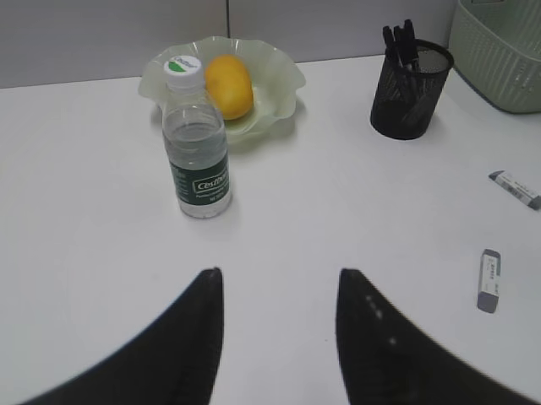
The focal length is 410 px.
Query: camera to the basket at <499, 59> distance pls
No need to be exact. Tell me briefly.
Result: Looks like 545 millimetres.
Query: closer to camera: the pen holder at <410, 96> or the bottle at <196, 143>? Answer in a sentence.
Result: The nearer one is the bottle.
Query: distance from camera to the mango at <229, 84>? No need to be exact. Answer in a sentence.
Result: It's roughly 510 millimetres from the lens.
Query: Depth of the plate at <283, 80> from the viewer? No need to be exact. Tell me briefly.
Result: Around 539 millimetres.
